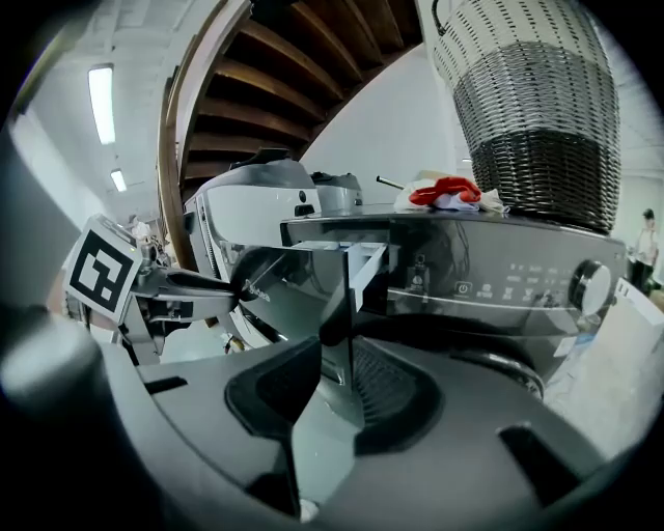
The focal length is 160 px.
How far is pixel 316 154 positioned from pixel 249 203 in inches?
58.01

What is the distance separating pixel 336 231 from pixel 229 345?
3.830 feet

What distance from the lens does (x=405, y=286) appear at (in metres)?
0.18

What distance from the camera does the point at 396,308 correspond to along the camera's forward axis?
0.19m

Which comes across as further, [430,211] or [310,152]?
[310,152]

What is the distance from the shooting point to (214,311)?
150mm

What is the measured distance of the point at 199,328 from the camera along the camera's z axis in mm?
1138

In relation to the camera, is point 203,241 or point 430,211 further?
point 203,241

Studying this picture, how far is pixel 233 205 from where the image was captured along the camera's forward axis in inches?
18.37

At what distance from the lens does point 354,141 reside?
4.364ft

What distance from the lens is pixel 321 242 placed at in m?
0.24

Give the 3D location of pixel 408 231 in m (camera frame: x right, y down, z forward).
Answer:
(0.079, -0.032, 0.162)

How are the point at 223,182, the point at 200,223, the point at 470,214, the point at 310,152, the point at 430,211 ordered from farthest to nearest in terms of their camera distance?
the point at 310,152 > the point at 200,223 > the point at 223,182 > the point at 430,211 > the point at 470,214

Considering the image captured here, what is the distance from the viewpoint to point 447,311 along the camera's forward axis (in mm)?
156

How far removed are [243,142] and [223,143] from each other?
18.9 centimetres

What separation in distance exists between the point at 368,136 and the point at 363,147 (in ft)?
0.41

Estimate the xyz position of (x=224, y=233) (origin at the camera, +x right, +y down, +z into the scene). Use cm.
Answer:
(-42.2, -10.2, 50.7)
